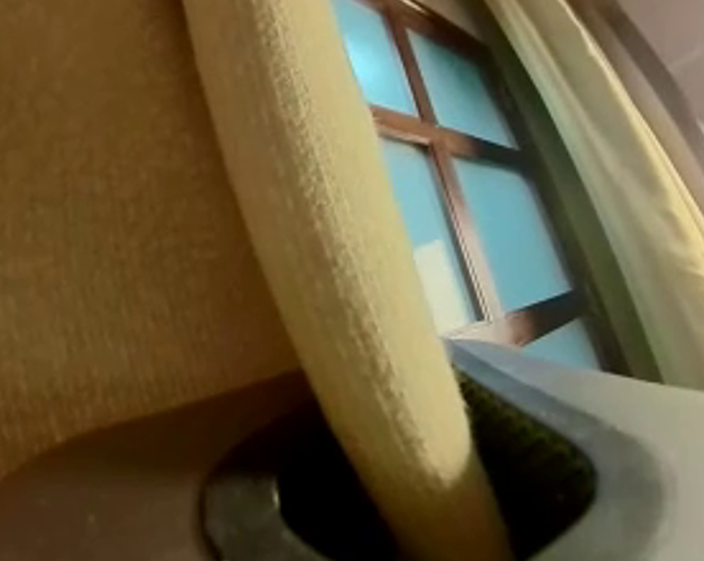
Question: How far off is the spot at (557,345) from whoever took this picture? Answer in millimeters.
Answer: 500 millimeters, roughly.

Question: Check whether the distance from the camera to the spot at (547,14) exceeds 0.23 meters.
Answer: Yes.

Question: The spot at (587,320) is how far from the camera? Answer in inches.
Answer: It's 22.8 inches away.

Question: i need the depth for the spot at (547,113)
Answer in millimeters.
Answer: Maybe 642 millimeters.

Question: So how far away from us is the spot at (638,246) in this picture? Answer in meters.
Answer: The camera is 0.435 meters from the spot at (638,246).

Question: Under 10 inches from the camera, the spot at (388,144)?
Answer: No.

